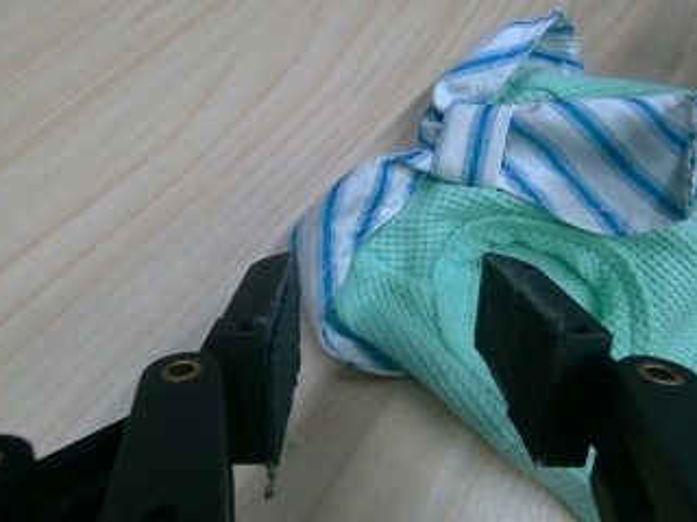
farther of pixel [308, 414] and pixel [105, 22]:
pixel [105, 22]
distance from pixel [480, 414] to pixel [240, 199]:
102 millimetres
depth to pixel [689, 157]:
130 millimetres
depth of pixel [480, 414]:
128 millimetres
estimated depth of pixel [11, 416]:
127 millimetres
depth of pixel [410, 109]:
184 millimetres
